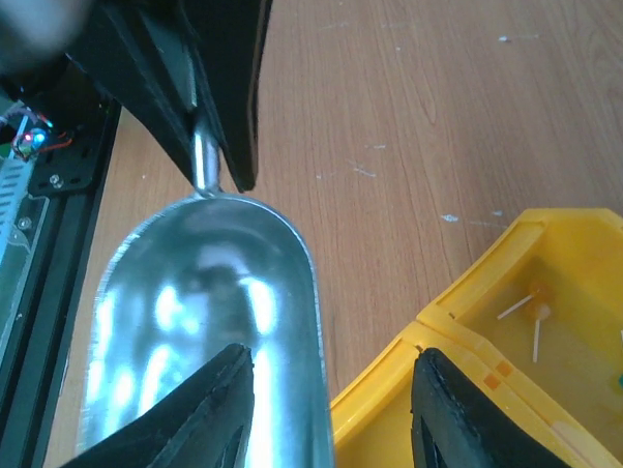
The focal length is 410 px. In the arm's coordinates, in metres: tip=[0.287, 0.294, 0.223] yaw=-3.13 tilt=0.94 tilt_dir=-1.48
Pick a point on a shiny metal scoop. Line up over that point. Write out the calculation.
Shiny metal scoop: pixel (214, 273)
Where the gripper would land: (366, 412)
Gap right in the picture ≈ -0.041 m
Gap up in the picture ≈ 0.030 m
Picture right, in the arm's axes = (cos(yaw), sin(yaw)) = (cos(-3.13), sin(-3.13)) = (-1.000, -0.012)
Picture up, in the arm's axes = (-sin(yaw), cos(yaw)) = (0.012, -1.000)
Move = gap right × picture right + gap up × picture up = -0.041 × (-1.000, -0.012) + 0.030 × (0.012, -1.000) = (0.041, -0.030) m
Target = tip + move = (0.287, 0.294) + (0.041, -0.030) = (0.328, 0.264) m
Length of the move = √(0.041² + (-0.030)²) = 0.051 m
Lined up to begin with (within 0.02 m)? 0.051 ≥ 0.02, so no
